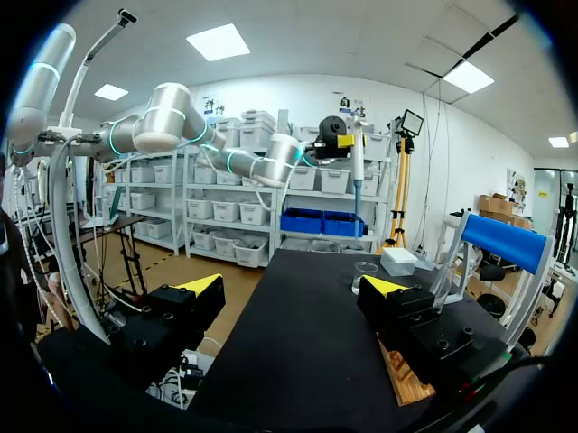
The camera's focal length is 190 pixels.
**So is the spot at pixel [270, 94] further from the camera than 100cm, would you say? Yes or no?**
yes

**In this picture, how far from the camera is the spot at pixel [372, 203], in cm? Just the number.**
233.3

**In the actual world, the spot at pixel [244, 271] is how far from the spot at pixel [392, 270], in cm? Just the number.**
180.5

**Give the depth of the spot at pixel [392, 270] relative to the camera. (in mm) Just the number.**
579

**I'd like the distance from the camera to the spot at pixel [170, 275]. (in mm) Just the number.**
1687

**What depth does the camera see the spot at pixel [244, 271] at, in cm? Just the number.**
206.3

